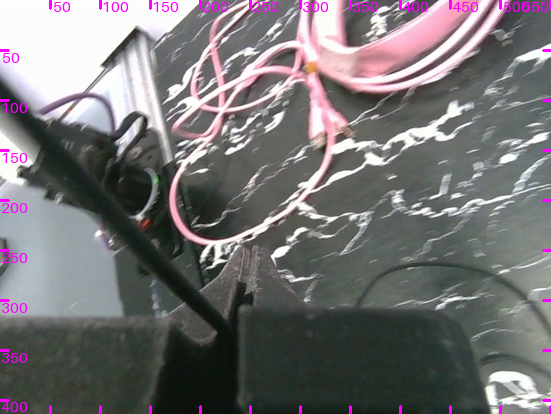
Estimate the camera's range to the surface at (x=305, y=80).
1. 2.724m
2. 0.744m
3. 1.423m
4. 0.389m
4
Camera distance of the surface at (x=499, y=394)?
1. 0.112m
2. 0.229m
2
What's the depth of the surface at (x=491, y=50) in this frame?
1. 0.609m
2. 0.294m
2
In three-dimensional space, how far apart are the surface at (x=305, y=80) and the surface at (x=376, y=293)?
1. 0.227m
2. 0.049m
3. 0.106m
1
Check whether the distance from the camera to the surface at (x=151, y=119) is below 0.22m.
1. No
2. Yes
1
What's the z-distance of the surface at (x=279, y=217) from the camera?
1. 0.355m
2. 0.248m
1
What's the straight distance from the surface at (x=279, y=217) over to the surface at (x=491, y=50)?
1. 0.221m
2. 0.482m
1
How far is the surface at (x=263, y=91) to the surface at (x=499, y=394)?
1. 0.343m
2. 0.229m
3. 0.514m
1
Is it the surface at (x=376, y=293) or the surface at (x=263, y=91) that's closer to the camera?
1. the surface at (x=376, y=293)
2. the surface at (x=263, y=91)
1
